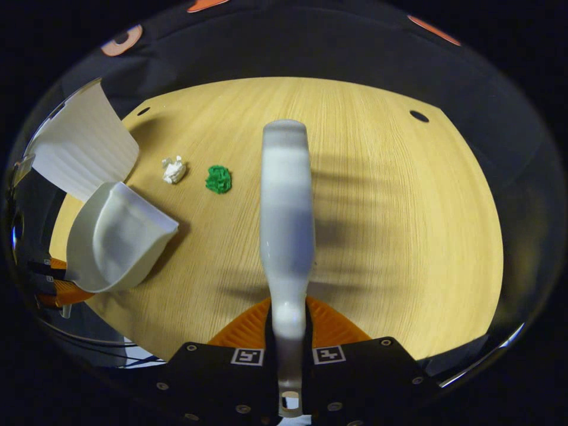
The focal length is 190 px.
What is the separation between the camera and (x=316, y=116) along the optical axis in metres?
0.274

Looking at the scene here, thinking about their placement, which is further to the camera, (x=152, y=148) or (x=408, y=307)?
(x=152, y=148)

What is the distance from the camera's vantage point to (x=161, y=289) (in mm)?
173

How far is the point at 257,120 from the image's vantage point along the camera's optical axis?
0.277 meters

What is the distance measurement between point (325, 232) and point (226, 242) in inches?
3.99

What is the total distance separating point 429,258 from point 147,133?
1.774 feet

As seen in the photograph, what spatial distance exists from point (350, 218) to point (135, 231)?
27.2 centimetres

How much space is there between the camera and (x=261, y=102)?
31.0cm

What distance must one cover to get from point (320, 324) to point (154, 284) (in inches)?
7.67

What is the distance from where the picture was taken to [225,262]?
0.598ft

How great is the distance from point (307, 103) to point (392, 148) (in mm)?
173

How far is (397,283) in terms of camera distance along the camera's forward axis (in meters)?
0.159

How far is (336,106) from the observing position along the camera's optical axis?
0.290 meters

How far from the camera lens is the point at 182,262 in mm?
185

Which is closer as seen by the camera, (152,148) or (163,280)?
(163,280)

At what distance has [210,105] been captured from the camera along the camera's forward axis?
1.063ft

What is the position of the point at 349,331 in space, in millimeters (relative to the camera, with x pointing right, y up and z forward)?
(35, -67, 78)

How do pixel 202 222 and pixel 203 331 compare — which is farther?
pixel 202 222

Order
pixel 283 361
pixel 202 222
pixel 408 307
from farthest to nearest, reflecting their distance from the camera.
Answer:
pixel 202 222, pixel 408 307, pixel 283 361

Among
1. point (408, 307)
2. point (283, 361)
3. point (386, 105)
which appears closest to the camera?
point (283, 361)

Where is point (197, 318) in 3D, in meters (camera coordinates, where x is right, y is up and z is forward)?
(-0.088, -0.120, 0.156)

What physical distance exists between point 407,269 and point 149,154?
42.3cm

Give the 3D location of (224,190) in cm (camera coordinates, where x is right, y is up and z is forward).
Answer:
(-6.7, 3.1, 21.5)
